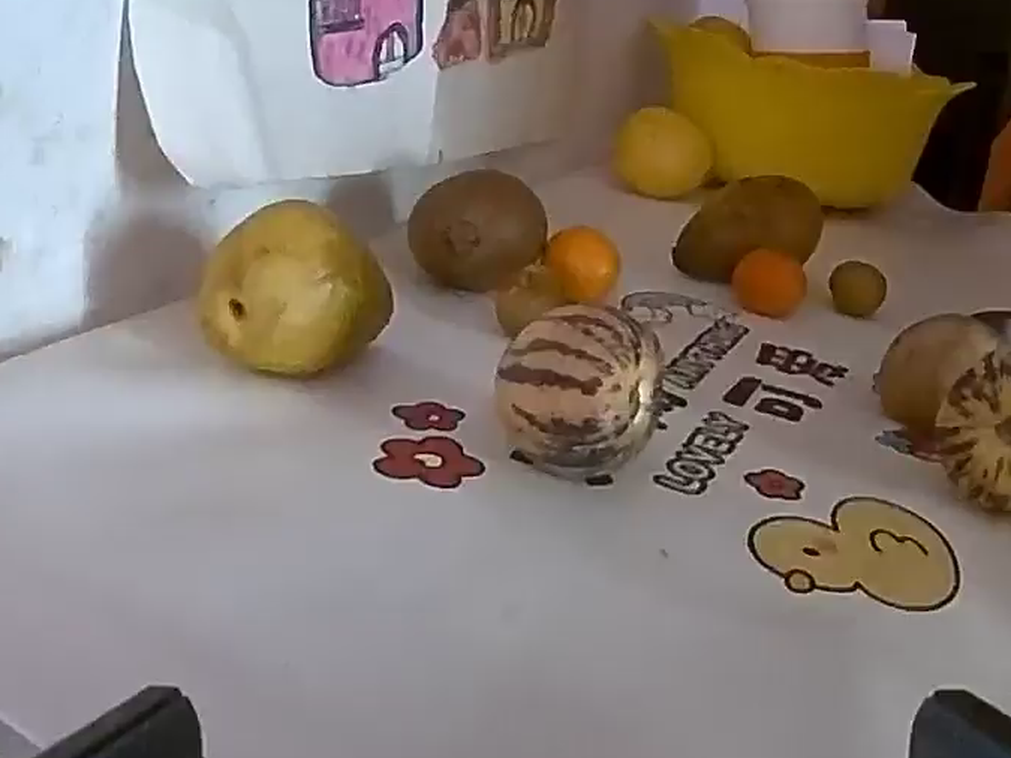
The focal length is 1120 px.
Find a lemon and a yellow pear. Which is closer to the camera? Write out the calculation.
Lemon: pixel (662, 152), depth ~ 65.5 cm
Yellow pear: pixel (292, 291), depth ~ 33.0 cm
Compare the depths: 33.0 < 65.5
Closer to the camera: yellow pear
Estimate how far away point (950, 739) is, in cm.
12.2
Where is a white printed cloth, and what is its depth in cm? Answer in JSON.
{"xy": [397, 665], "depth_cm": 23.4}
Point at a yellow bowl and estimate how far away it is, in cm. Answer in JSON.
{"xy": [802, 119], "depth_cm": 65.5}
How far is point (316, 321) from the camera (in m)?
0.338
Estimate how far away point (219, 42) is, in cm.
37.3
